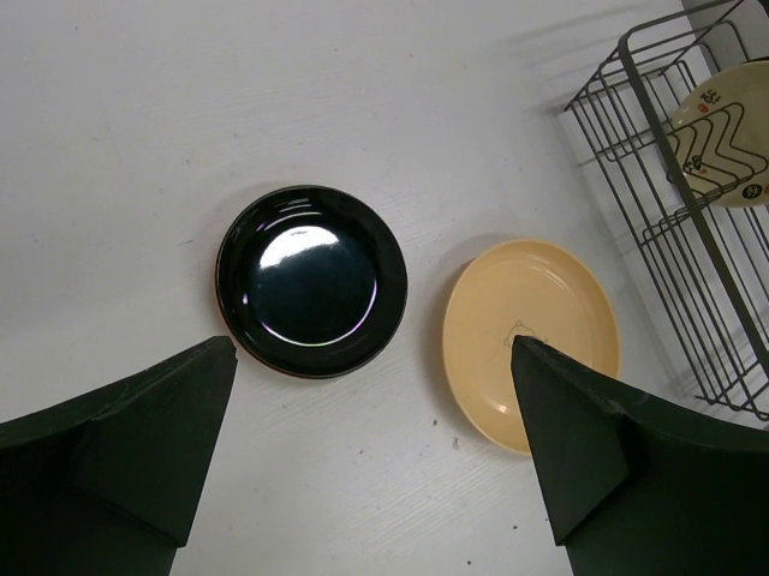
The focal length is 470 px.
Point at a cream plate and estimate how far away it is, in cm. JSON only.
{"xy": [719, 143], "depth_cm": 51.7}
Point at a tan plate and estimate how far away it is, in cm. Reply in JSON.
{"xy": [526, 287], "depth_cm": 45.6}
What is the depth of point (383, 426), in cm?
38.9
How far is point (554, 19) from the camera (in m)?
0.539
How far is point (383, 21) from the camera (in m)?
0.453
